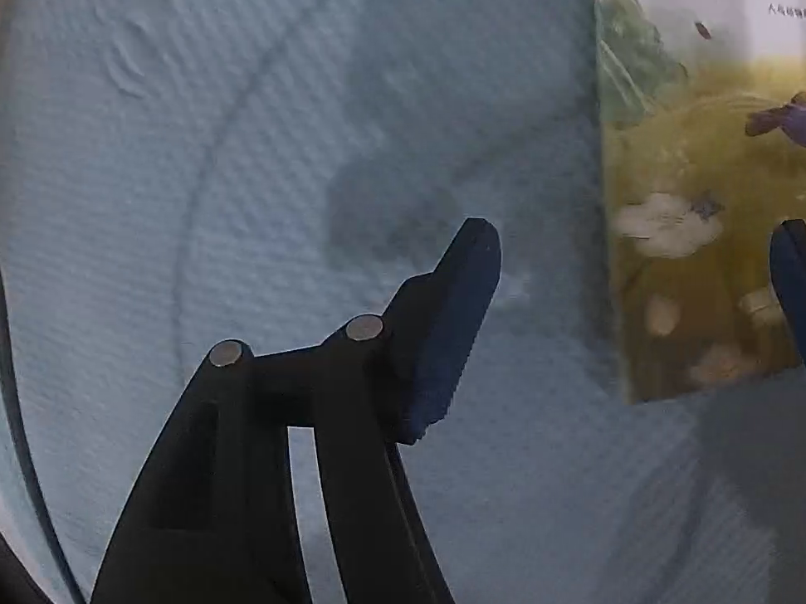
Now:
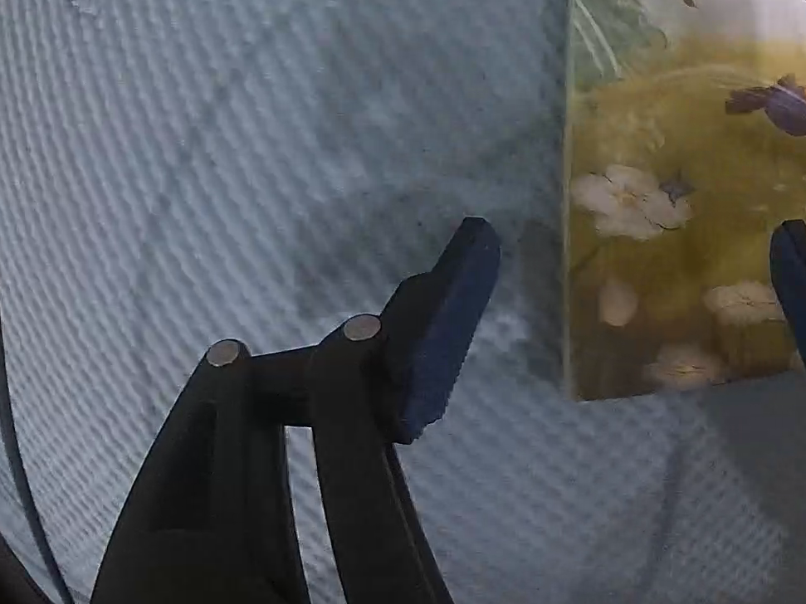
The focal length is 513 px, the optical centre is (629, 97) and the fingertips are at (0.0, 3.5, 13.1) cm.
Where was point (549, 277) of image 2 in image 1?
[600, 300]
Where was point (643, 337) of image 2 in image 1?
[686, 343]
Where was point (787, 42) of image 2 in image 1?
[798, 61]
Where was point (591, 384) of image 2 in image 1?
[645, 391]
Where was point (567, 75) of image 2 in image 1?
[601, 116]
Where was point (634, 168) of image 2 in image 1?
[668, 194]
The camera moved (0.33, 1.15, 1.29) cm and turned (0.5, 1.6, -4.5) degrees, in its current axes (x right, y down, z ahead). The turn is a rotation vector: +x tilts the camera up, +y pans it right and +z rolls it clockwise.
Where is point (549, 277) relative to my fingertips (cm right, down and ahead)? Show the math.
In image 1: (600, 300)
Lens distortion: too large to triangulate
Estimated depth ~ 11.9 cm
Right of the camera ~ -2.0 cm
Down from the camera ~ 4.4 cm
Offset = (right, down, depth) - fingertips = (-2.0, 4.4, 11.9) - (0.0, 3.5, 13.1) = (-2.0, 0.9, -1.2) cm
Is that point where the fingertips would close? yes
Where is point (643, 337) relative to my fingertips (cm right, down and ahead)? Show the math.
In image 1: (686, 343)
Lens distortion: too large to triangulate
Estimated depth ~ 12.0 cm
Right of the camera ~ 0.4 cm
Down from the camera ~ 6.1 cm
Offset = (right, down, depth) - fingertips = (0.4, 6.1, 12.0) - (0.0, 3.5, 13.1) = (0.4, 2.6, -1.1) cm
Is that point where the fingertips would close? no
